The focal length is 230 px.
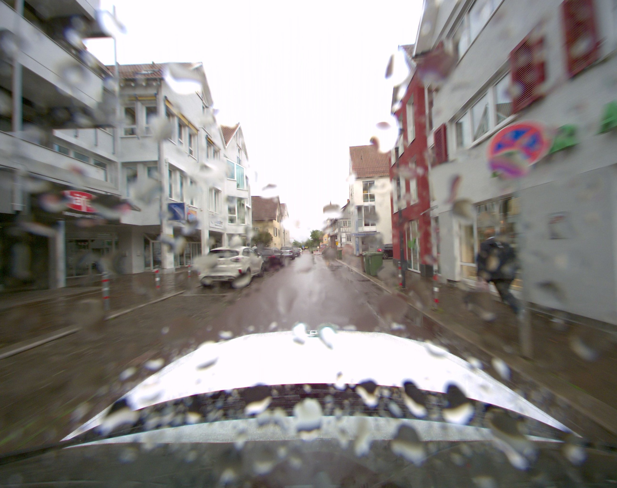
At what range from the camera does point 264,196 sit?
43525mm

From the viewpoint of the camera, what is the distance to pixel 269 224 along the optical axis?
130ft

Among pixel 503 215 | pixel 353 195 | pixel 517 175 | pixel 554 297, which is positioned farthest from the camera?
pixel 353 195

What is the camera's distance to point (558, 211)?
385 cm

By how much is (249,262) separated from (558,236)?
26.4 feet

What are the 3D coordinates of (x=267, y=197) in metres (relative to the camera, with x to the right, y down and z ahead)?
(-8.49, -8.35, 43.29)

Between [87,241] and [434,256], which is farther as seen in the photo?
[87,241]

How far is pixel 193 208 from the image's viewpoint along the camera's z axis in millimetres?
16575

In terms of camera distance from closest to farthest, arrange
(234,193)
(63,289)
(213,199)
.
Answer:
(63,289)
(213,199)
(234,193)

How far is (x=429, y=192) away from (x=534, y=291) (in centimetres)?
581

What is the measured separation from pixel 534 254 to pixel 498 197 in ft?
5.40

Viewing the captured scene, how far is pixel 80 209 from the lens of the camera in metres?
7.23

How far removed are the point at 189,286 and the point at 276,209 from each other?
33.3 m

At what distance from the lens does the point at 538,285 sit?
4334mm

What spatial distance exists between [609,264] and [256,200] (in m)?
42.7

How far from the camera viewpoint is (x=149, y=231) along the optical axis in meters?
15.5

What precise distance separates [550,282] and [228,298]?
329 inches

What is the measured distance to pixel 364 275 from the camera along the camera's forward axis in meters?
10.8

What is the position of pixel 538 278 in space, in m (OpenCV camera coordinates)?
(4.21, 0.67, 4.31)

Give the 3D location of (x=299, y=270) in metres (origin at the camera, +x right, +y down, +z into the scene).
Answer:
(-0.82, 1.65, 13.79)

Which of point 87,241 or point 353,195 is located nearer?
point 87,241

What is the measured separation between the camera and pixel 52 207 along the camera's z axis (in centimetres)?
652

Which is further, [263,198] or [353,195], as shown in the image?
[263,198]
